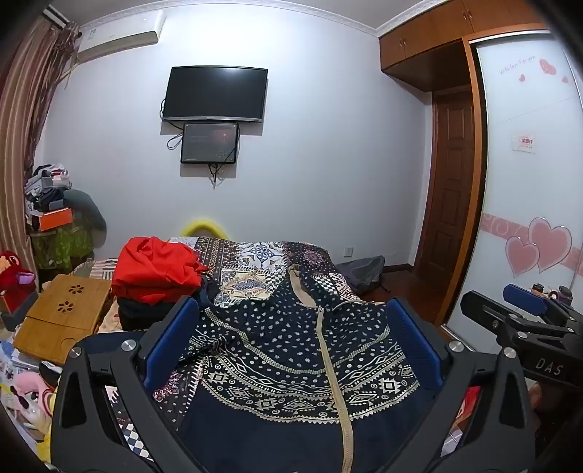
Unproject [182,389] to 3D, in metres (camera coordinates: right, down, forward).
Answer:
(-0.194, 0.272, 0.291)

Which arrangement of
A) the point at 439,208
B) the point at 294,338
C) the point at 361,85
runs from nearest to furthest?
the point at 294,338, the point at 361,85, the point at 439,208

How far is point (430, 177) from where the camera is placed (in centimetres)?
191.7

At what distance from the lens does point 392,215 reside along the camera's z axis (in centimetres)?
202.7

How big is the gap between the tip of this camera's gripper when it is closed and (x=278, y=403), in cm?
26.4

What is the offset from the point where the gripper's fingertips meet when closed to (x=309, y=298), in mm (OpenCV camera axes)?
(52, 157, 532)

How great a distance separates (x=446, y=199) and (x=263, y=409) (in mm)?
2218

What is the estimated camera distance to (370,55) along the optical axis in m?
1.488

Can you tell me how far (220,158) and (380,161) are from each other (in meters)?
1.350

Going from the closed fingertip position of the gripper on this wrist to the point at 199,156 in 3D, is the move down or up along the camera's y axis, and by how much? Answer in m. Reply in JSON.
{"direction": "up", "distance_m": 0.566}

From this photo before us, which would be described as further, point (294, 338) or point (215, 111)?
point (215, 111)

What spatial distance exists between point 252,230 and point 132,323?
130.2 centimetres

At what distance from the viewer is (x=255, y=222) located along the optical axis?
1680mm

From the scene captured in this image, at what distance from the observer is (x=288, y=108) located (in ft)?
4.871

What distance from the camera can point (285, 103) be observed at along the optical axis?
1465 mm

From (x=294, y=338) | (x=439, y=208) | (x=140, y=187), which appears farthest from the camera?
(x=439, y=208)

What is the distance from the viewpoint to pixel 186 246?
0.572 meters

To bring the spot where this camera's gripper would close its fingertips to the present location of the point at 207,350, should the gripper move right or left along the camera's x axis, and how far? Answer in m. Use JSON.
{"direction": "left", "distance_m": 0.168}

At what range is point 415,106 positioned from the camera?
69.41 inches

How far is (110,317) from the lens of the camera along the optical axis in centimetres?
49.5

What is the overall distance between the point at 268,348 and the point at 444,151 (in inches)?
88.84

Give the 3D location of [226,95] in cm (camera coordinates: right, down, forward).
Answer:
(-45.5, -96.7, 128.2)

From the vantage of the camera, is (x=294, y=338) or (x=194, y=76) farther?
(x=194, y=76)

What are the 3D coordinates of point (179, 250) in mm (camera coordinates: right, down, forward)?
(-300, 41, 544)

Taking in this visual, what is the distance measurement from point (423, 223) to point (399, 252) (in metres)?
0.406

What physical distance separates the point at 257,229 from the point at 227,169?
507mm

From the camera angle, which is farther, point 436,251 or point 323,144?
point 436,251
